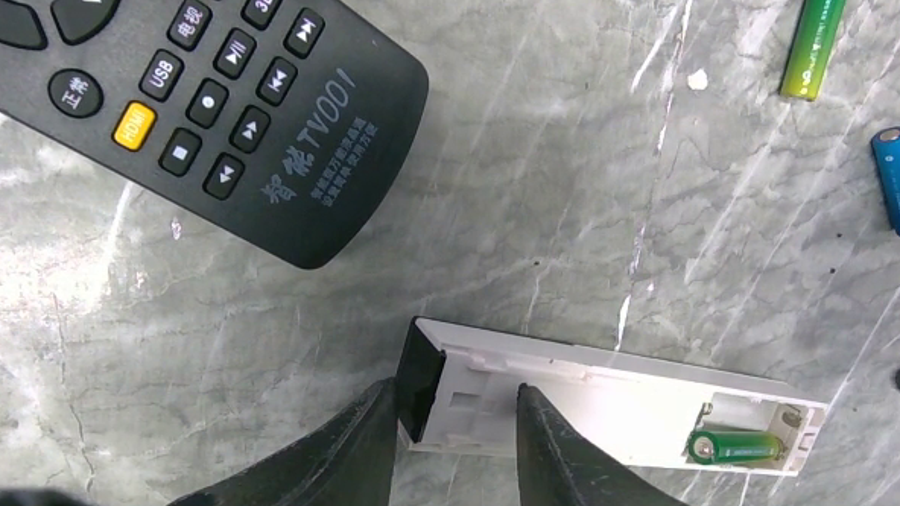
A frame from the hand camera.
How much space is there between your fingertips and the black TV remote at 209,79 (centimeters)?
9 cm
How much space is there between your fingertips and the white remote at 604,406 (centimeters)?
4 cm
